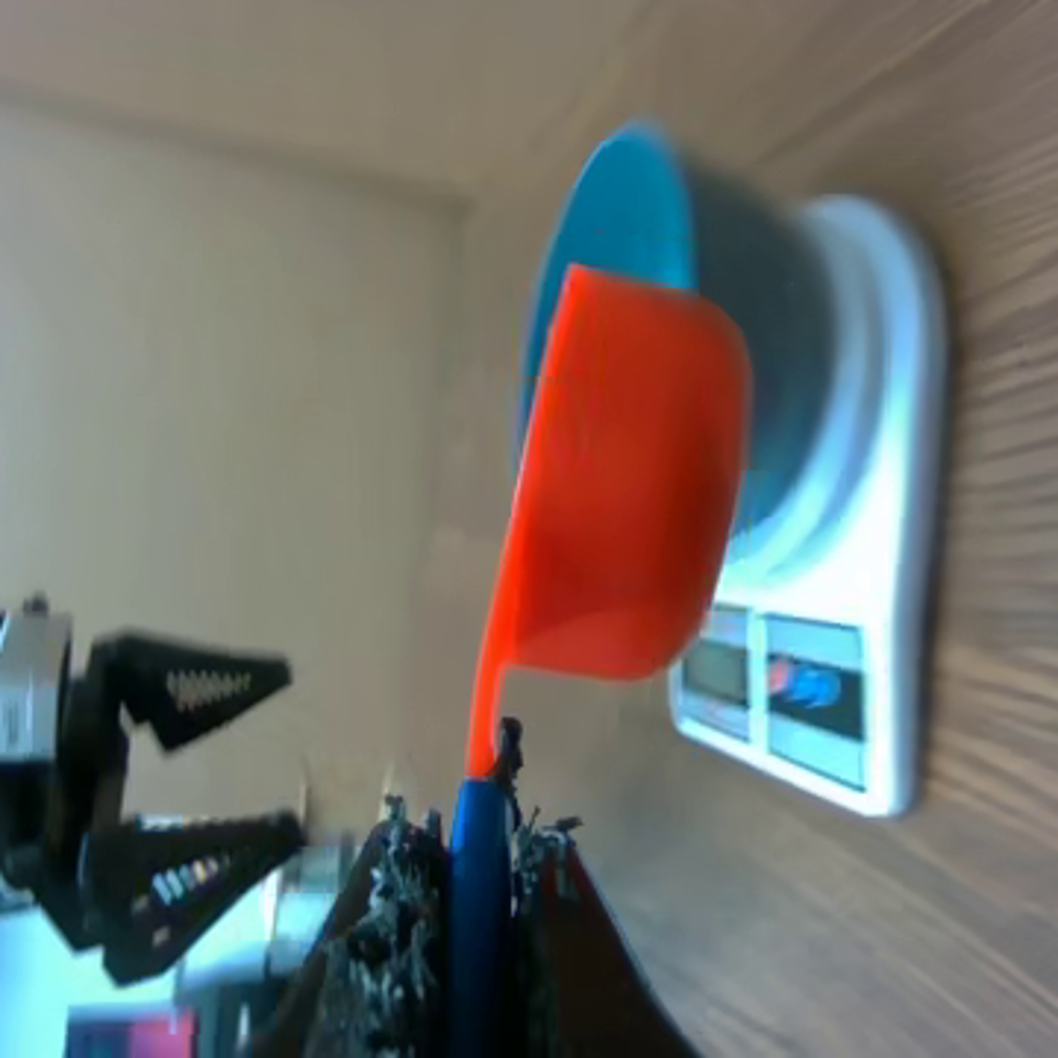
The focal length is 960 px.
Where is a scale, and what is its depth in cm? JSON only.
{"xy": [794, 680], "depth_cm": 35.2}
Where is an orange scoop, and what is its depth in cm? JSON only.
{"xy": [633, 468], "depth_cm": 12.5}
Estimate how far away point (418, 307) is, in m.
1.131
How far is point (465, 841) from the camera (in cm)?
8.3
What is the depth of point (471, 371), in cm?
104.0
